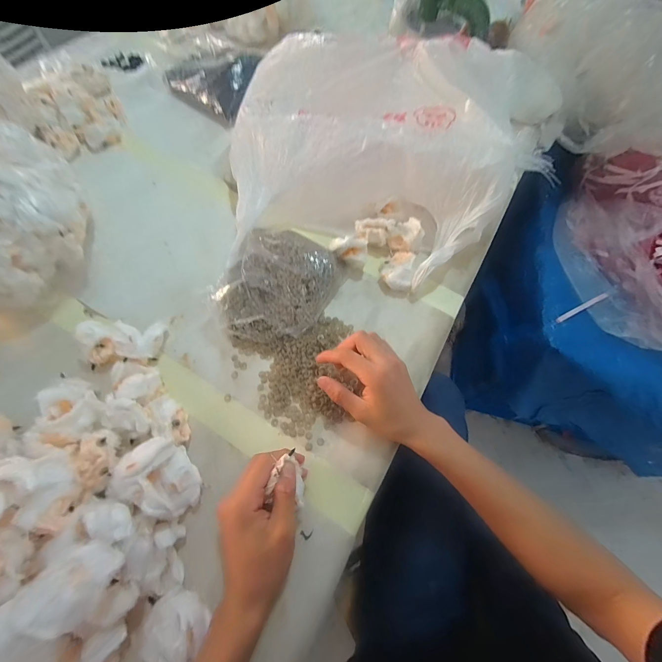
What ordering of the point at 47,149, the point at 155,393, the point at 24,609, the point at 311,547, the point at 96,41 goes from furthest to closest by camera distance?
the point at 96,41 > the point at 47,149 > the point at 155,393 > the point at 311,547 > the point at 24,609

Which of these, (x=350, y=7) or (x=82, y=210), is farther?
(x=350, y=7)

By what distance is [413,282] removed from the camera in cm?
43.4

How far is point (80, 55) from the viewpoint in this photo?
0.679 meters

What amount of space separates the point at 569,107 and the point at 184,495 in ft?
3.212

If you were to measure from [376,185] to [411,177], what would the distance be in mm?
56

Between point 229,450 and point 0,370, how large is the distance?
0.337 metres

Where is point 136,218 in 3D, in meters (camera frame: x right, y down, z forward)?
(-0.331, -0.192, 0.511)

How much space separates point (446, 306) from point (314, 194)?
0.280 m

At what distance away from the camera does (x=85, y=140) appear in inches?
22.32

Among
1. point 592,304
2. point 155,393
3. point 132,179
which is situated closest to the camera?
point 155,393

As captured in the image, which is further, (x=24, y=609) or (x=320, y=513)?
(x=320, y=513)

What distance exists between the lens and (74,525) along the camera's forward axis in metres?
0.262

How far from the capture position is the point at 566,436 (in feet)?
3.388

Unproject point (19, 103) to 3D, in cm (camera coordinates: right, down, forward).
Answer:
(-52.4, -38.1, 50.3)

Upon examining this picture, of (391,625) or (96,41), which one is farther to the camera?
(96,41)

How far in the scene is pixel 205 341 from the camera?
42.4 centimetres

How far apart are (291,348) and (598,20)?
2.803 ft

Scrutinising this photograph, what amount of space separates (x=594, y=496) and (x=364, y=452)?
3.609ft

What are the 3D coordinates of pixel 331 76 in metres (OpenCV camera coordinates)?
(0.001, -0.441, 0.521)

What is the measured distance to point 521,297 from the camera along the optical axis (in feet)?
2.446

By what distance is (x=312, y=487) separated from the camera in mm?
339

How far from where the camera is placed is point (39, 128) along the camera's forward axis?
546 millimetres
